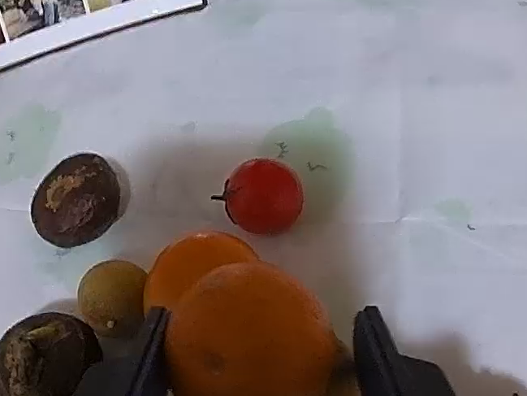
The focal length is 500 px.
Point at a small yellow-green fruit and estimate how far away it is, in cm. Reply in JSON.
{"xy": [112, 298], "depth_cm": 14.6}
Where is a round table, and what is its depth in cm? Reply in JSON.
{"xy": [510, 54], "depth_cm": 23.2}
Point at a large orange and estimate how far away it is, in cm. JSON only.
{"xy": [254, 346], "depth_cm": 9.6}
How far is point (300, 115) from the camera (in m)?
0.224
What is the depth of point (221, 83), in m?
0.254
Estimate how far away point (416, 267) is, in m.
0.159
